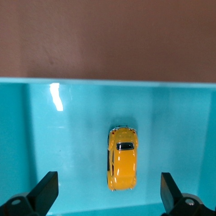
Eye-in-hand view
### Range to the bin floor located at (43, 144)?
A: 271 millimeters
B: 655 millimeters
C: 421 millimeters
D: 1018 millimeters
A

### Along the viewing direction, how far away is the car located at (122, 159)?
A: 430 millimeters
B: 245 millimeters
B

### Please tell me the depth of the point at (126, 160) as seen from the camera.
A: 169 millimeters
B: 246 millimeters
B

### In this picture, how far from the camera is the point at (82, 15)?
A: 138 millimeters
B: 242 millimeters
B

### Now determine: the point at (125, 104) or the point at (1, 123), which is farther from the camera?
A: the point at (1, 123)
B: the point at (125, 104)
B

### Could you estimate how far the point at (32, 105) is from the camera?
A: 546 millimeters
B: 2495 millimeters
C: 1168 millimeters
D: 256 millimeters
D

### How much distance separates the camera from the point at (24, 38)?
A: 339 millimeters
B: 241 millimeters
B

### Depth to the point at (114, 66), please.
A: 130 millimeters
B: 184 millimeters
C: 259 millimeters
C

